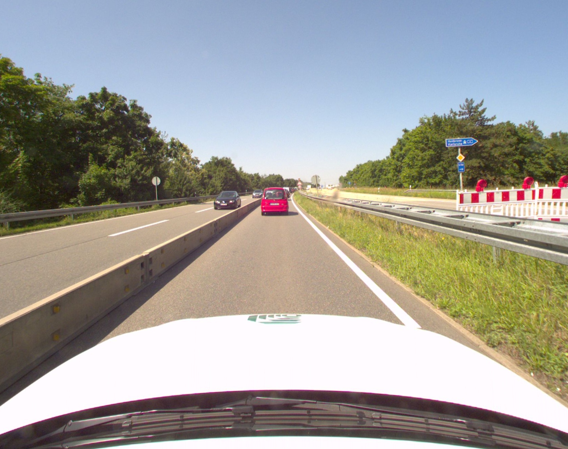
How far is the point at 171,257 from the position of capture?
6.65 metres

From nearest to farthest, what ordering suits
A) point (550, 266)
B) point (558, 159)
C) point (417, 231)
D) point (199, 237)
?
point (550, 266)
point (417, 231)
point (199, 237)
point (558, 159)

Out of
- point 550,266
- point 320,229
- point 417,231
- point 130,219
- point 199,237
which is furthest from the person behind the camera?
point 130,219

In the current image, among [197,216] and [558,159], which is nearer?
[197,216]

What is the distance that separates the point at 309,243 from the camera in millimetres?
9288

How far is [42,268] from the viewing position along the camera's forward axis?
21.9 ft

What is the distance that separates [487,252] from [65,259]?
836 centimetres

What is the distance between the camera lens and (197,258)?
7600 mm

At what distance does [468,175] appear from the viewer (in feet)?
134

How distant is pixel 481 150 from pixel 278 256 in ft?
137

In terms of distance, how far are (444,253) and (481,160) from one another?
41863 millimetres

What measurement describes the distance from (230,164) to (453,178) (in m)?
48.4

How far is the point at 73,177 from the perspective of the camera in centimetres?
3008

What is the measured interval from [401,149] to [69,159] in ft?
166

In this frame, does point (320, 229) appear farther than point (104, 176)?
No

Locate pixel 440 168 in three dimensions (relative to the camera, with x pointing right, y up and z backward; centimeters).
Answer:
(2046, 743, -4388)

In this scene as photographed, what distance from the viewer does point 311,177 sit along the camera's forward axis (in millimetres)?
26316

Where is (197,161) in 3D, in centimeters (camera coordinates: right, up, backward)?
(-1644, 1175, -6077)

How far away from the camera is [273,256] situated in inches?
305

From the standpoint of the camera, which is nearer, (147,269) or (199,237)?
(147,269)

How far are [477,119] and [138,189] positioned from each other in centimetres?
3995

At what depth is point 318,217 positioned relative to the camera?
52.1ft

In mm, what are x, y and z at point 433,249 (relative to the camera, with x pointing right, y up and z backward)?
(2634, -412, -6054)
